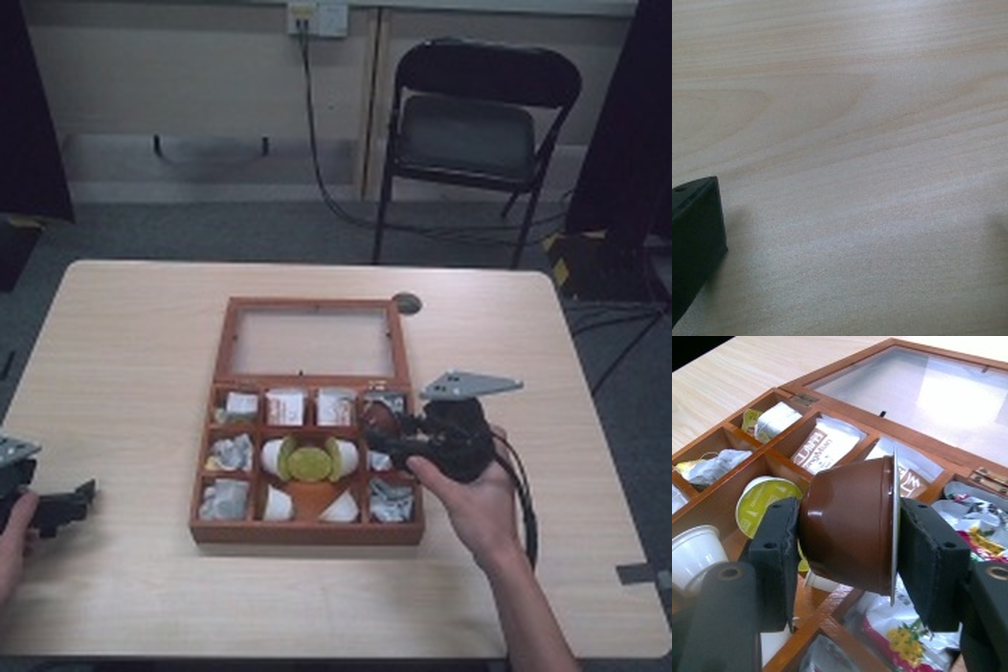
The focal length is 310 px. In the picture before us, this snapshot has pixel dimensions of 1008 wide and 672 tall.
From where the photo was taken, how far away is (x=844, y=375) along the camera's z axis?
0.346 meters

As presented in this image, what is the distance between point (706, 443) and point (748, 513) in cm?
9.3

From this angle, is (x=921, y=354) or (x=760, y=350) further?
(x=760, y=350)

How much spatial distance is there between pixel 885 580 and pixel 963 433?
0.229 metres

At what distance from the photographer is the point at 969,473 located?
0.649 ft

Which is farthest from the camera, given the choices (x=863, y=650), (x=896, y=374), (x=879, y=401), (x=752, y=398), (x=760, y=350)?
(x=760, y=350)

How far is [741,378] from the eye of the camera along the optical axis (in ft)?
1.390

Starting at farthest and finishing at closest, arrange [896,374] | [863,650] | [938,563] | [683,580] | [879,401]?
[896,374] > [879,401] > [683,580] > [863,650] > [938,563]

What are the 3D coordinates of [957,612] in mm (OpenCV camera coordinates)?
(28, 26, 75)

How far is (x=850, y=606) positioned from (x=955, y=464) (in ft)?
0.377

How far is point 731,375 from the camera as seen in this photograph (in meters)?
0.433

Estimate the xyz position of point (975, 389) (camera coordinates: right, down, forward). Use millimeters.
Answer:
(137, -116, 317)

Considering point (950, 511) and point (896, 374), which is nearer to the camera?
point (950, 511)

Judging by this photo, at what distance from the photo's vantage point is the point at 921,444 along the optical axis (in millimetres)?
222

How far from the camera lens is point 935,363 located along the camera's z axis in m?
0.356

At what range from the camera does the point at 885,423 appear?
246 millimetres

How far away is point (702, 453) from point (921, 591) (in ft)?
0.802

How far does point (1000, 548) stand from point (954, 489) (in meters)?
0.047

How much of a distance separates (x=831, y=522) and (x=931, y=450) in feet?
0.491

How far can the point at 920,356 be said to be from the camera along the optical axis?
0.371m

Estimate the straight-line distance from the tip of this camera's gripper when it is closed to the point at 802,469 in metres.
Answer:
0.116

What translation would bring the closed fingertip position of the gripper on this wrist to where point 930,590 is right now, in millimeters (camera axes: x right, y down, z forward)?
(20, 15, -37)

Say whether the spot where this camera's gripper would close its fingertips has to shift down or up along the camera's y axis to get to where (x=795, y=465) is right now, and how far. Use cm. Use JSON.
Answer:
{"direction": "up", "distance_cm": 3.5}

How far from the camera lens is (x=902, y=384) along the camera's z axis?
33.7cm

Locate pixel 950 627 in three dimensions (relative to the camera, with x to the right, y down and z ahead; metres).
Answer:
(0.027, 0.031, 0.078)

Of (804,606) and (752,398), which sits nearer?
(804,606)

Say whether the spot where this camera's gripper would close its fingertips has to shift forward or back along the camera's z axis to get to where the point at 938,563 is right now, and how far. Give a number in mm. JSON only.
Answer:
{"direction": "back", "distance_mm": 41}
